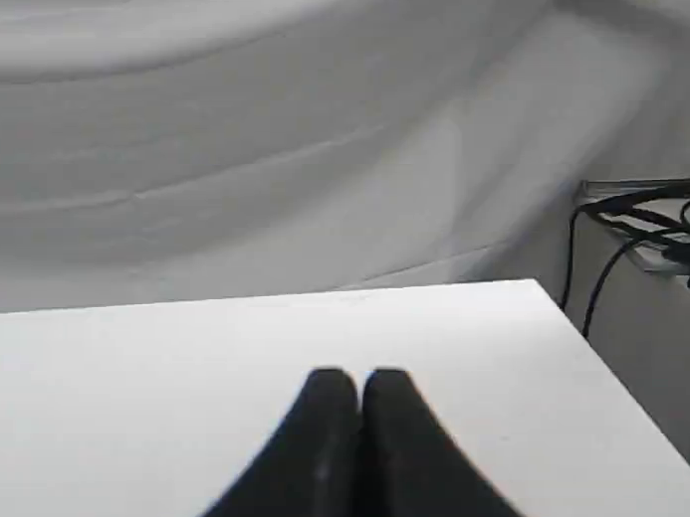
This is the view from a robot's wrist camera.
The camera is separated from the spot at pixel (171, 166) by 1068 millimetres.
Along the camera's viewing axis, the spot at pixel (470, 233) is 1209 millimetres out.
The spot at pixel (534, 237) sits 1231 millimetres from the camera.
